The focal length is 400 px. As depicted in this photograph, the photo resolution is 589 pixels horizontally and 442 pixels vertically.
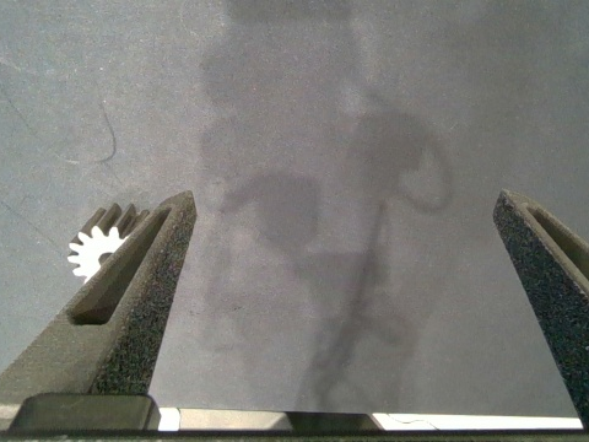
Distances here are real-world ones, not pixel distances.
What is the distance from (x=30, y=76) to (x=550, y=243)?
0.25 metres

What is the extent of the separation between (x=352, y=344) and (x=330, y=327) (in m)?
0.03

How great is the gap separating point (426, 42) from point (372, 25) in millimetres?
31

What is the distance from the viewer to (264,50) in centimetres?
21.0

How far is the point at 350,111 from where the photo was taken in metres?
0.23

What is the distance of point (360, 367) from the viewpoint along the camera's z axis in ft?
1.09

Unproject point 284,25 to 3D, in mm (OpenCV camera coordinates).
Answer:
(-5, -100, 204)

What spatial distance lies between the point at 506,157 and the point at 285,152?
0.14 m

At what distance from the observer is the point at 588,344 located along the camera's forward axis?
80 mm

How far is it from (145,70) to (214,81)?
1.42 inches

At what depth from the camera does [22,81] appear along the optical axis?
0.708 ft

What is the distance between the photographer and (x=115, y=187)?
0.811ft

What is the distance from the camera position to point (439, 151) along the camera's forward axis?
23.9 cm

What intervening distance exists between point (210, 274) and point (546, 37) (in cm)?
24.8

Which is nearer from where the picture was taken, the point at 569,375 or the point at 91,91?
the point at 569,375

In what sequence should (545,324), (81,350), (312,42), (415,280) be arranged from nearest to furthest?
(81,350) → (545,324) → (312,42) → (415,280)

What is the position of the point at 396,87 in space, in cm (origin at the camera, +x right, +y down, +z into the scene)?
(5.7, -7.4, 22.0)

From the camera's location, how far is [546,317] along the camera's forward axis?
96 mm

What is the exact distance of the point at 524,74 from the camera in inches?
8.55

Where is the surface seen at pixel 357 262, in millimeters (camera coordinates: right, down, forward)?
(45, 29, 279)

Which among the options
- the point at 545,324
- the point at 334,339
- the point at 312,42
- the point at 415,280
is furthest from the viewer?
the point at 334,339

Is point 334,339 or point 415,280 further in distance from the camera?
point 334,339

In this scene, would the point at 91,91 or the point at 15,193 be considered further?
the point at 15,193
